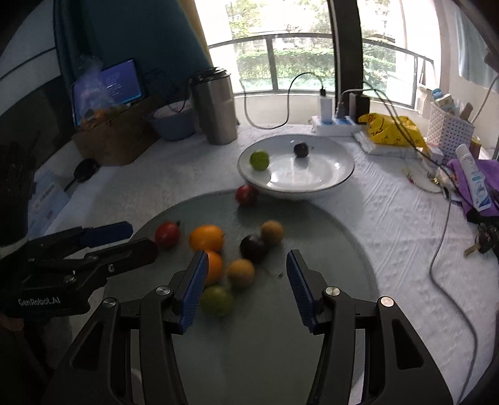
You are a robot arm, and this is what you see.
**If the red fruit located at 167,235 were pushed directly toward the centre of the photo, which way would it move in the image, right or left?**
Right.

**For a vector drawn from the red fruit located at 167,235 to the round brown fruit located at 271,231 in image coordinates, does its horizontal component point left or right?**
Right.

